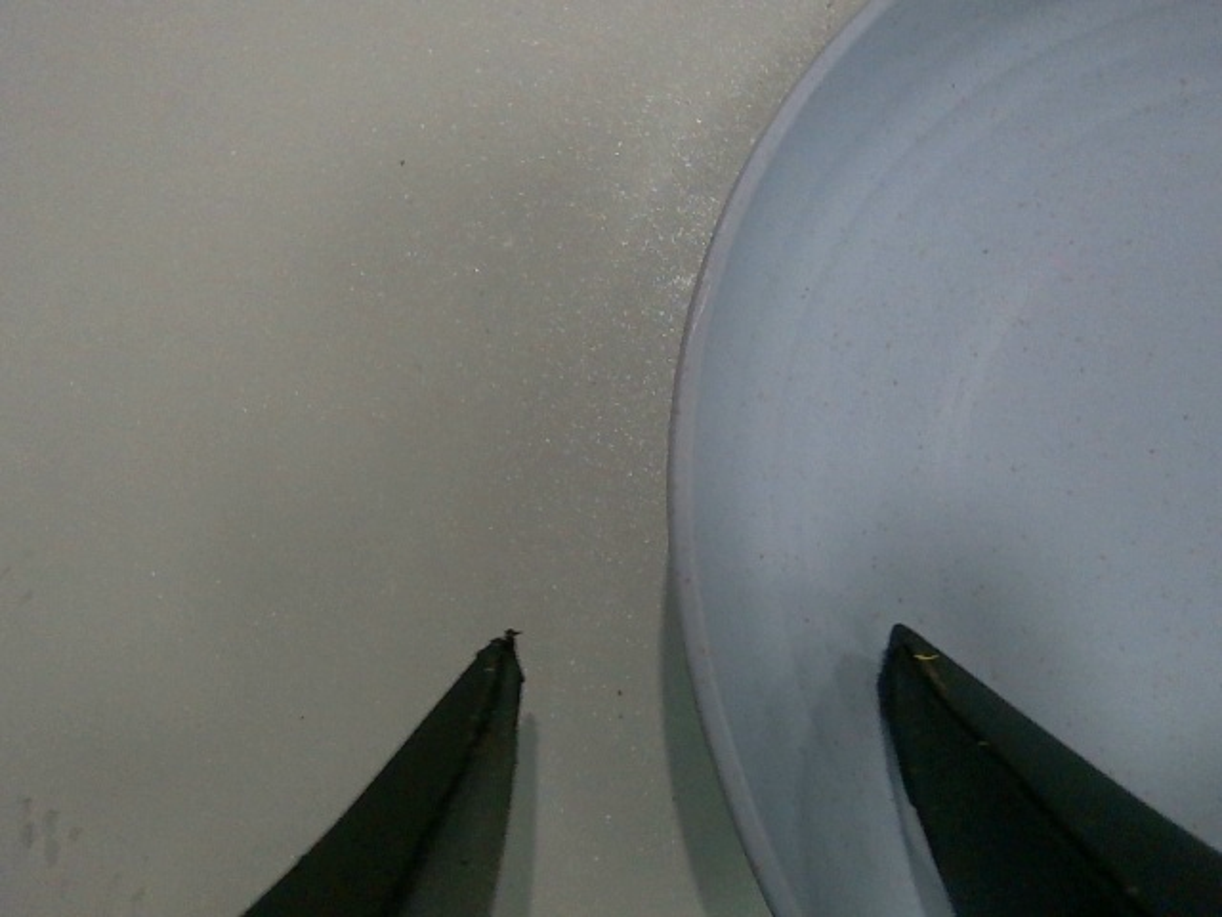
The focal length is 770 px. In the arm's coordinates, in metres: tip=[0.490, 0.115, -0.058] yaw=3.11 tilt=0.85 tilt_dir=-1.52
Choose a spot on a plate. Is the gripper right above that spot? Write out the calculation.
Plate: at (993, 384)
Spot straight below the gripper: (678, 629)
Gap right in the picture ≈ 0.049 m
Gap up in the picture ≈ 0.039 m
Picture right, in the arm's axes = (cos(yaw), sin(yaw)) = (cos(3.11), sin(3.11)) = (-1.000, 0.032)
Picture up, in the arm's axes = (-sin(yaw), cos(yaw)) = (-0.032, -1.000)
Move = gap right · picture right + gap up · picture up = 0.049 · (-1.000, 0.032) + 0.039 · (-0.032, -1.000) = (-0.050, -0.037) m
Goal = tip + move = (0.490, 0.115) + (-0.050, -0.037) = (0.440, 0.078) m
Distance to move = √((-0.050)² + (-0.037)²) = 0.062 m
Lined up (within 0.02 m)? 0.062 ≥ 0.02, so no
